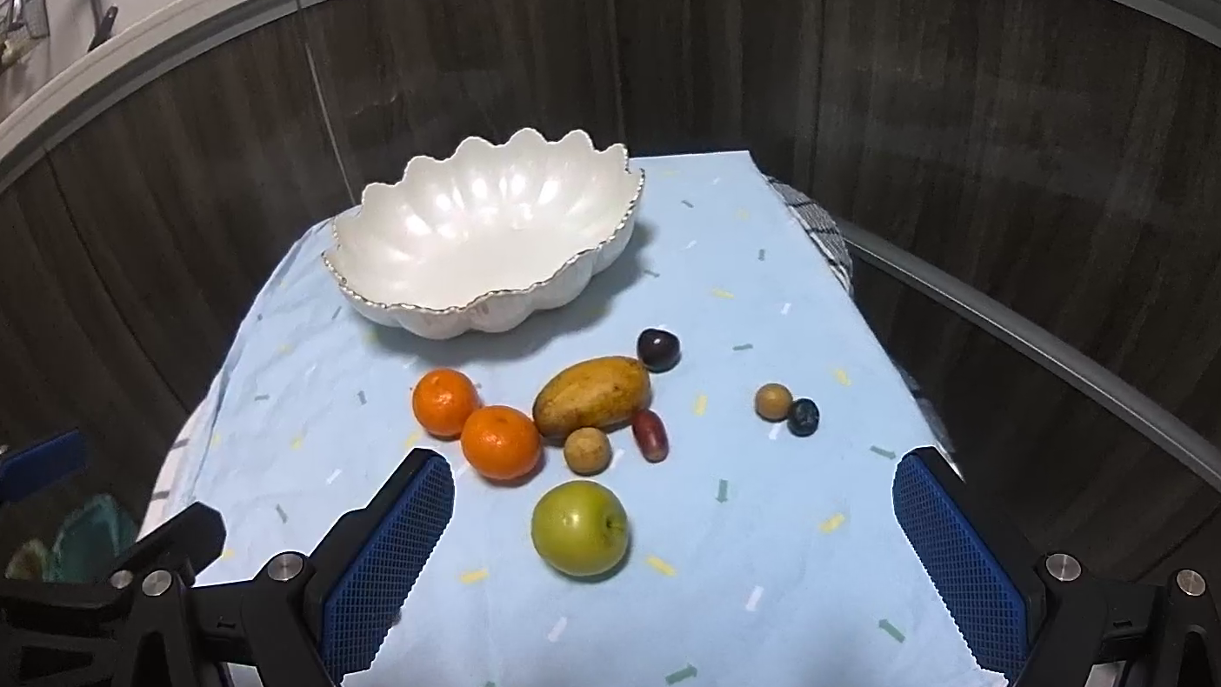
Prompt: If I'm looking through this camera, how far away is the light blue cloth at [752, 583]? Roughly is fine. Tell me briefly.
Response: Along the camera's viewing axis, the light blue cloth at [752, 583] is 0.24 meters out.

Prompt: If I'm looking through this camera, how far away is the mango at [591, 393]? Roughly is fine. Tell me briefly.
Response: Along the camera's viewing axis, the mango at [591, 393] is 0.31 meters out.

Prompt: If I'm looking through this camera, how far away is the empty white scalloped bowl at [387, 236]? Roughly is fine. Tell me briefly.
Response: Along the camera's viewing axis, the empty white scalloped bowl at [387, 236] is 0.47 meters out.

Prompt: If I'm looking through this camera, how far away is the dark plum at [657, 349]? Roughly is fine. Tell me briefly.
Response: Along the camera's viewing axis, the dark plum at [657, 349] is 0.35 meters out.

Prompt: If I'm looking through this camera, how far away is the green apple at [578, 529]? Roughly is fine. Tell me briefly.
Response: Along the camera's viewing axis, the green apple at [578, 529] is 0.23 meters out.

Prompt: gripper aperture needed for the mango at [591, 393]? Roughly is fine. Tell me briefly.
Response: The real-world width of the mango at [591, 393] is close to 0.04 meters.

